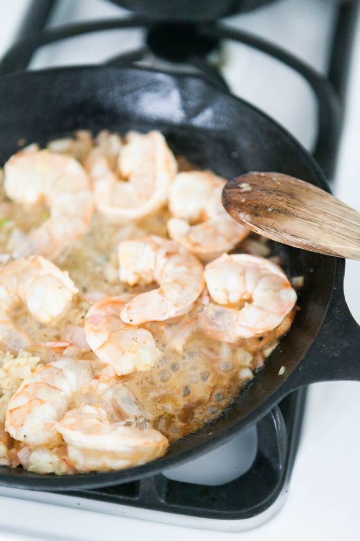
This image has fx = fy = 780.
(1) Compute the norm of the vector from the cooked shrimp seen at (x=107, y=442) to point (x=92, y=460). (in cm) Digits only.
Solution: 1.7
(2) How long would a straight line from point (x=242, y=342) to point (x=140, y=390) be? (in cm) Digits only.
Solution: 7.3
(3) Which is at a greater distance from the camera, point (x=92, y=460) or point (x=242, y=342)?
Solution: point (x=242, y=342)
